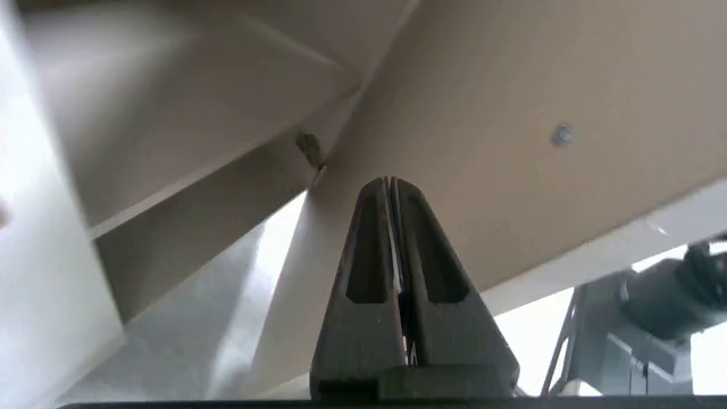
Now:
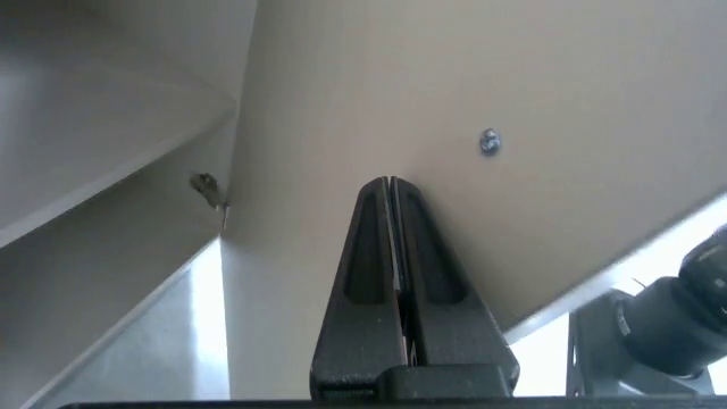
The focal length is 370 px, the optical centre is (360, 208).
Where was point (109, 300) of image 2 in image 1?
[216, 234]
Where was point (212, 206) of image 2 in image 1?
[311, 164]
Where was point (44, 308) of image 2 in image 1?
[168, 231]
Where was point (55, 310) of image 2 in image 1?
[175, 234]
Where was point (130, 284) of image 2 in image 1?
[232, 224]
